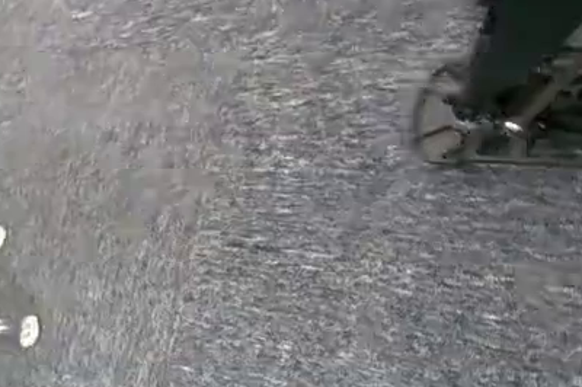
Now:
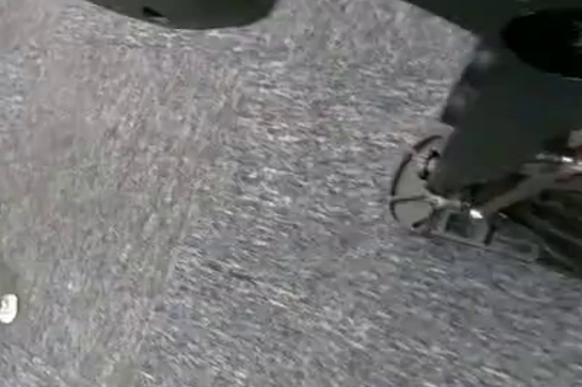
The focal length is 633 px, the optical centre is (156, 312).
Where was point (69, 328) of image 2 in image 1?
[96, 337]
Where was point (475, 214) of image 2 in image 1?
[509, 128]
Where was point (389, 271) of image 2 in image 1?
[424, 210]
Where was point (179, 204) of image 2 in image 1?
[191, 191]
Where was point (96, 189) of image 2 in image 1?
[102, 194]
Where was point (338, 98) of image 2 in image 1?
[338, 52]
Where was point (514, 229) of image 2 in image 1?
[553, 136]
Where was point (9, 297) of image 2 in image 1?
[29, 319]
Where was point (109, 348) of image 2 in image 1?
[141, 349]
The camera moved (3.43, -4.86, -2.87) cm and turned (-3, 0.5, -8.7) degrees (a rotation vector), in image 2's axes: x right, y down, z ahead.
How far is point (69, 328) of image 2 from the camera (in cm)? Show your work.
Match in image 1: (96, 337)
Lens distortion: small
With the camera's turn undone = (96, 337) rotated by (3, -0.5, 8.7) degrees = (90, 294)
Shift in y = 294 - 328 = -34 px
Pixels from centre = 294 - 312 = -18 px
Depth = (focal length * move down - pixels from centre * move ahead) / shift = (633 * (-4.86) - (-18) * (-2.87)) / (-34) = (-3076.38 - 51.66) / (-34) = -3128.04 / (-34) = 92.0 cm
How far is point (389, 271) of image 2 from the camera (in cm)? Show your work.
Match in image 1: (424, 210)
Lens distortion: small
With the camera's turn undone = (424, 210) rotated by (3, -0.5, 8.7) degrees = (435, 218)
Shift in y = 218 - 271 = -53 px
Pixels from centre = 218 - 312 = -94 px
Depth = (focal length * move down - pixels from centre * move ahead) / shift = (633 * (-4.86) - (-94) * (-2.87)) / (-53) = (-3076.38 - 269.78) / (-53) = -3346.16 / (-53) = 63.1 cm
